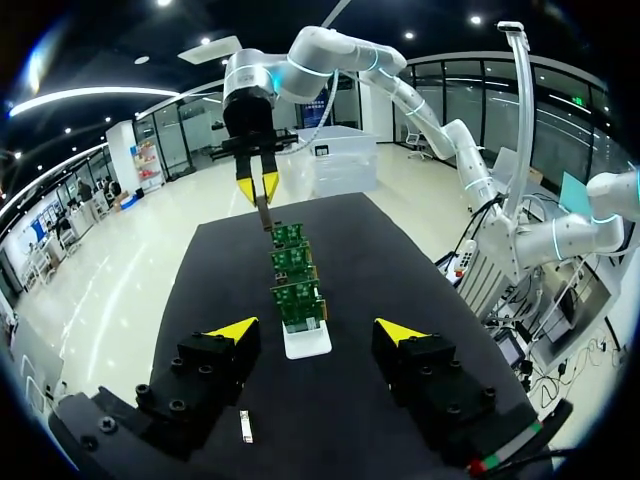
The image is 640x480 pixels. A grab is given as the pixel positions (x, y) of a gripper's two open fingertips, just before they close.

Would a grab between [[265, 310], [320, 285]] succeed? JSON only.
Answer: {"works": true}

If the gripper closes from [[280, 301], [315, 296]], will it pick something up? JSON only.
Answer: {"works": false, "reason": "too_narrow"}

